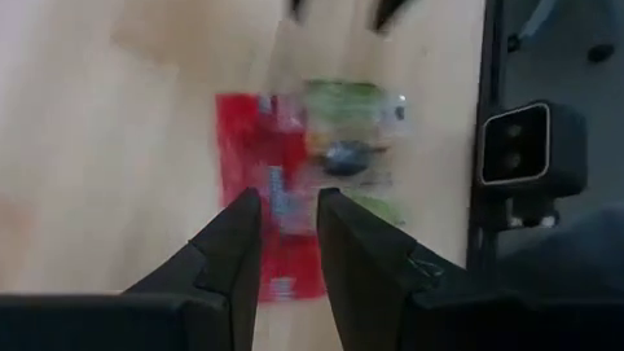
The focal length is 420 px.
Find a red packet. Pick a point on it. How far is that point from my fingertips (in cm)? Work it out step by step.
Where the fingertips would meet: pixel (291, 207), depth ≈ 11.0 cm
Red packet: pixel (262, 136), depth ≈ 23.4 cm
Forward = object depth - fingertip depth = 23.4 - 11.0 = 12.4 cm
Right of the fingertips ≈ -0.5 cm
Down from the fingertips ≈ -1.8 cm
Total distance = √(forward² + right² + down²) = √(12.4² + (-0.5)² + (-1.8)²) = 12.5 cm
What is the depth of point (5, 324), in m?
0.035
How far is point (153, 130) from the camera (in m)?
0.224
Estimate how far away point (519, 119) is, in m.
0.232
